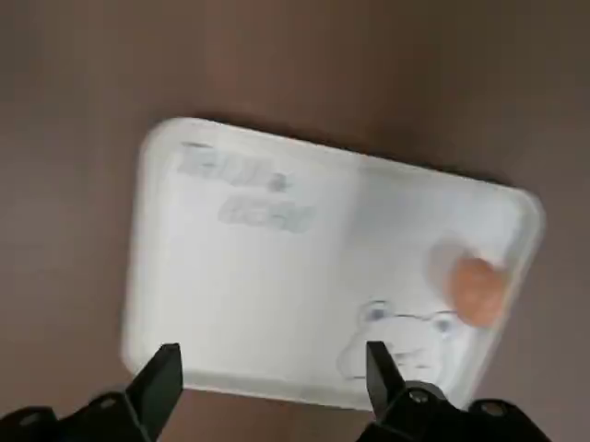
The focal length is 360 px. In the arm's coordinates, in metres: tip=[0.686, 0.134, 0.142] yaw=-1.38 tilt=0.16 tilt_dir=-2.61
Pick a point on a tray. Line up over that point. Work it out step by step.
Tray: pixel (277, 267)
Going straight down, the gripper lands at: (276, 247)
Offset right in the picture ≈ 0.001 m
Offset up in the picture ≈ -0.018 m
Picture right, in the arm's axes = (cos(yaw), sin(yaw)) = (cos(-1.38), sin(-1.38)) = (0.190, -0.982)
Picture up, in the arm's axes = (-sin(yaw), cos(yaw)) = (0.982, 0.190)
Move = offset right × picture right + offset up × picture up = 0.001 × (0.190, -0.982) + (-0.018) × (0.982, 0.190) = (-0.017, -0.004) m
New position = tip + move = (0.686, 0.134) + (-0.017, -0.004) = (0.669, 0.130) m
Distance to move = √((-0.017)² + (-0.004)²) = 0.017 m
Already lined up (within 0.02 m)? 0.017 < 0.02, so yes
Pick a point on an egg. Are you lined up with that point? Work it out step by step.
Egg: pixel (475, 288)
Going straight down, the gripper lands at: (276, 247)
Offset right in the picture ≈ 0.154 m
Offset up in the picture ≈ -0.031 m
Picture right, in the arm's axes = (cos(yaw), sin(yaw)) = (cos(-1.38), sin(-1.38)) = (0.190, -0.982)
Picture up, in the arm's axes = (-sin(yaw), cos(yaw)) = (0.982, 0.190)
Move = offset right × picture right + offset up × picture up = 0.154 × (0.190, -0.982) + (-0.031) × (0.982, 0.190) = (-0.001, -0.157) m
New position = tip + move = (0.686, 0.134) + (-0.001, -0.157) = (0.685, -0.023) m
Distance to move = √((-0.001)² + (-0.157)²) = 0.157 m
Lined up (within 0.02 m)? 0.157 ≥ 0.02, so no
